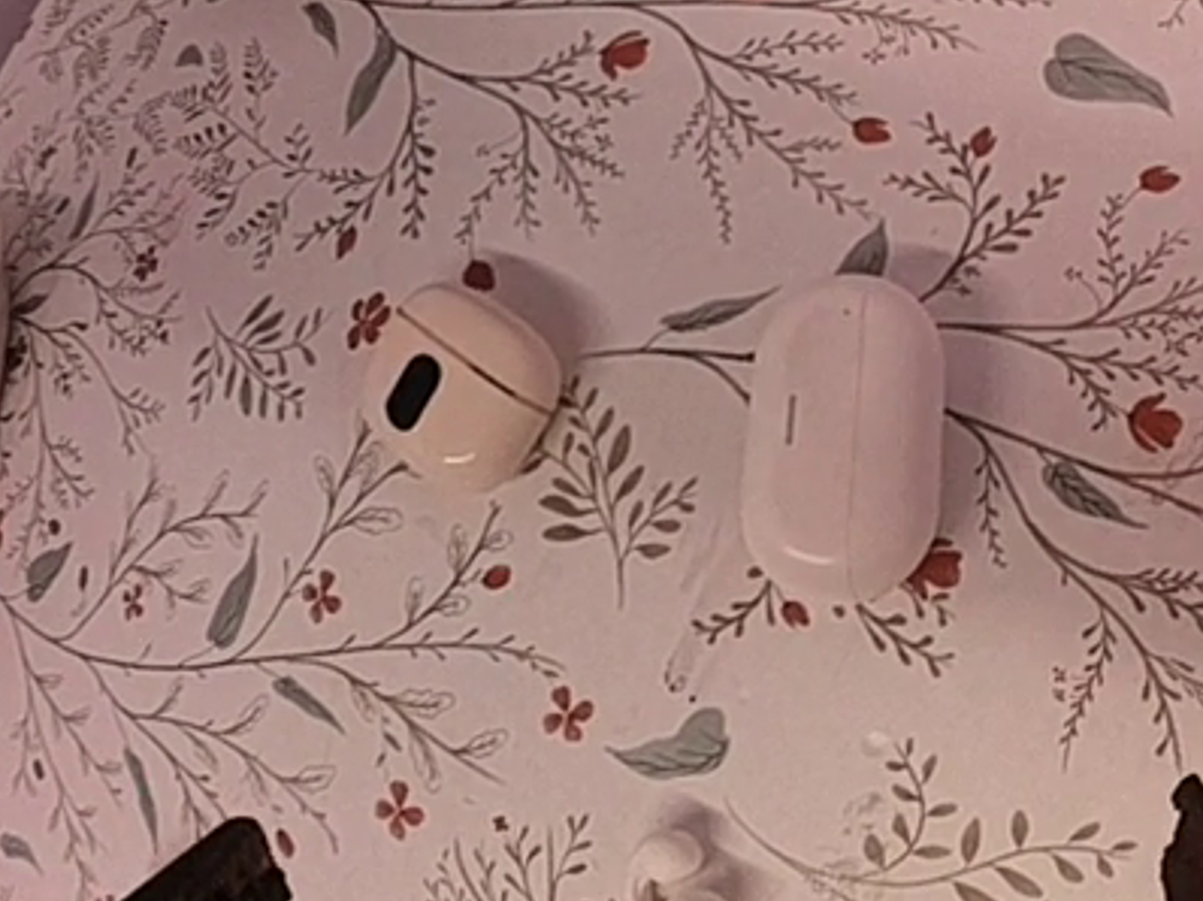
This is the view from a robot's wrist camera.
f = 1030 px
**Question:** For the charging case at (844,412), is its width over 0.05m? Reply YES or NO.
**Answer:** NO

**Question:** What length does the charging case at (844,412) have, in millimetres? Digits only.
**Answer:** 64

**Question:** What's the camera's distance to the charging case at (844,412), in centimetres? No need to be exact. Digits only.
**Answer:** 20

